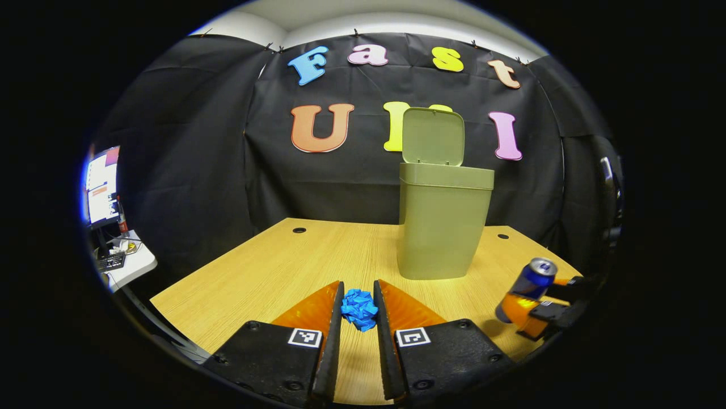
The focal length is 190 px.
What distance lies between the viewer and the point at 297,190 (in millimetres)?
791

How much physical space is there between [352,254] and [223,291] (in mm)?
349

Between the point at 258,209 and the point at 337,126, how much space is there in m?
0.596

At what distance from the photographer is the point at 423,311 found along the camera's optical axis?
0.288 feet

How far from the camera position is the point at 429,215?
12.47 inches

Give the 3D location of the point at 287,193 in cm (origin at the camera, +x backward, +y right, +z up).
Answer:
(-79.7, -34.6, 7.8)

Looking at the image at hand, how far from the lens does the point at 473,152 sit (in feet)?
2.167

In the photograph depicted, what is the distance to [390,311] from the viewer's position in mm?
92

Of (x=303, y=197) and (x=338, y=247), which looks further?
(x=303, y=197)

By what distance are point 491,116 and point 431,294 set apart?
0.886 m

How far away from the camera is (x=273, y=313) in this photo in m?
0.241

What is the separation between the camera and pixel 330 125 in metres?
0.742

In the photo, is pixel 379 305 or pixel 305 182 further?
pixel 305 182

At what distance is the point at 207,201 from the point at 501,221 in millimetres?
1358

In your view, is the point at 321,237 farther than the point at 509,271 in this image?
Yes

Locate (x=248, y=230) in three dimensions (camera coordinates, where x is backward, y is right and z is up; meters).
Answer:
(-0.782, -0.566, -0.123)

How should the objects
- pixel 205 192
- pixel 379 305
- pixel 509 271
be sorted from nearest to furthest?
pixel 379 305, pixel 509 271, pixel 205 192

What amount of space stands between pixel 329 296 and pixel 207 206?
0.787 m

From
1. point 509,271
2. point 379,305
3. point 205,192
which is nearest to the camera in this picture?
point 379,305

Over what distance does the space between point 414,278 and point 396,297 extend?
0.951 ft

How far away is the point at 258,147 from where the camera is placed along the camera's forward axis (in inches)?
28.34

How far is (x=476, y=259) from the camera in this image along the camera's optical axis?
0.420 metres

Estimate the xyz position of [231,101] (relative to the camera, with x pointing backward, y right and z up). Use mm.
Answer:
(-539, -617, 577)
